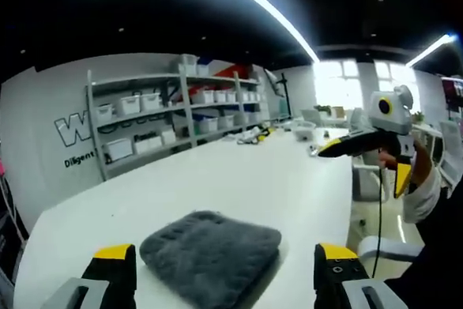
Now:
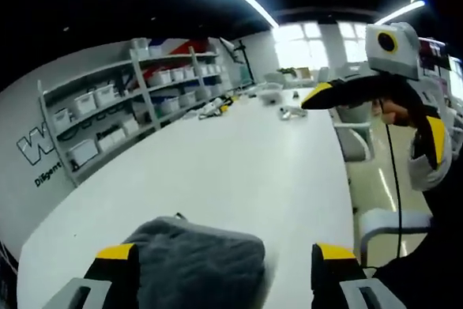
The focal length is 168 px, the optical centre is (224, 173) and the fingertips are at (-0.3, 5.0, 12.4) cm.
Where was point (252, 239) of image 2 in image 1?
[272, 230]
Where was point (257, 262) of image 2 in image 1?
[273, 244]
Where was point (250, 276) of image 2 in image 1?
[266, 253]
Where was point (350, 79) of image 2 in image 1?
[355, 135]
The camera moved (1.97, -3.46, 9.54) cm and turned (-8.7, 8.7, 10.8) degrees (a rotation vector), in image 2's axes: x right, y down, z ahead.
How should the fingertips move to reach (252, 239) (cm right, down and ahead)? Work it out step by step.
Match in image 1: (272, 230)
Lens distortion: small
Without the rotation = (272, 230) rotated by (8.7, -8.7, -10.8) degrees = (251, 195)
Disparity in y = 195 − 239 = -44 px
Pixels from centre = 195 − 173 = 22 px
Depth = (focal length × move down − pixels from centre × move ahead) / disparity = (168 × (-3.46) − 22 × 9.54) / (-44) = (-581.28 − 209.88) / (-44) = -791.16 / (-44) = 18.0 cm
Right of the camera ≈ 3.3 cm
Down from the camera ≈ 7.6 cm
From the fingertips = (right, down, depth) − fingertips = (3.3, 7.6, 18.0) − (-0.3, 5.0, 12.4) = (3.6, 2.6, 5.6) cm
Between the fingers? no
